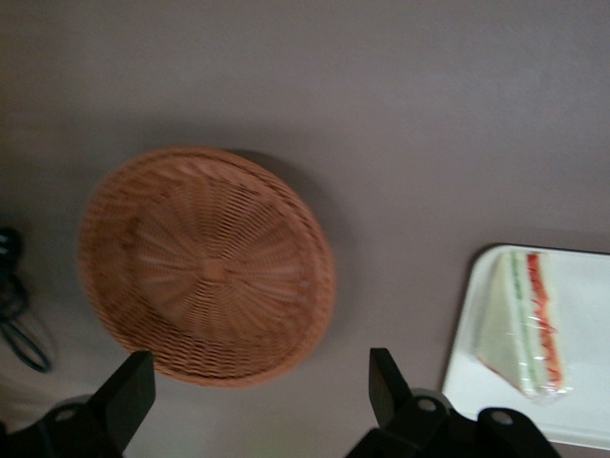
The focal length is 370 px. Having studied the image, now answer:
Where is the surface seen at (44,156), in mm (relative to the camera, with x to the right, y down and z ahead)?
(-319, -93, 445)

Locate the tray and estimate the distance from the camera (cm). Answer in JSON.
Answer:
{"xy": [581, 402], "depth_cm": 45.8}

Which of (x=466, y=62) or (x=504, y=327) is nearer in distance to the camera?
(x=466, y=62)

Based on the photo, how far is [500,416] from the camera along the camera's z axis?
0.097 metres

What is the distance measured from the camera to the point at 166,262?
46.3 cm

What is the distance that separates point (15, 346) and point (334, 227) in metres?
0.512

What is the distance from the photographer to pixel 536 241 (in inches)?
15.93

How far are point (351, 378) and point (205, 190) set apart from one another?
309 millimetres

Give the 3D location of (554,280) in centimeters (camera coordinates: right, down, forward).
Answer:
(27.7, 5.2, 41.3)

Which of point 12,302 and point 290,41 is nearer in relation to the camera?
point 290,41

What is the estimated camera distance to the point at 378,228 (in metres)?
0.422

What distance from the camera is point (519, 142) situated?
0.373 metres

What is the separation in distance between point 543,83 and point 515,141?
0.057 m

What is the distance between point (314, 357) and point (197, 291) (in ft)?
0.575

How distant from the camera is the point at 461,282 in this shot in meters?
0.431

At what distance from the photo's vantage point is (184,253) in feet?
1.499

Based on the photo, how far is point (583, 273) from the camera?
406 millimetres

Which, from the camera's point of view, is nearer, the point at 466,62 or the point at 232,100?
the point at 466,62
